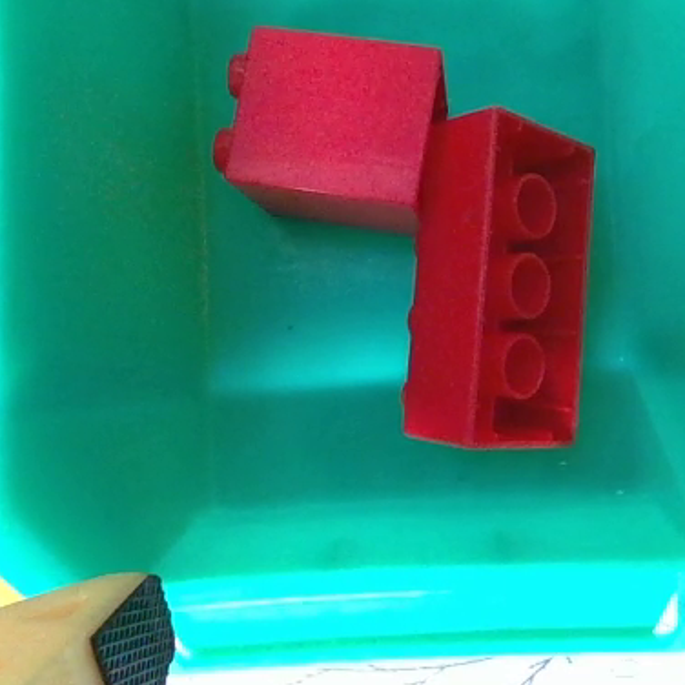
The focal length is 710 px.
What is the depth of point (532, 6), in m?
0.170
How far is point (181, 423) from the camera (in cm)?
15.4
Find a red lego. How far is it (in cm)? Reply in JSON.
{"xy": [501, 245], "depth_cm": 14.2}
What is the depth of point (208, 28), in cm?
17.3
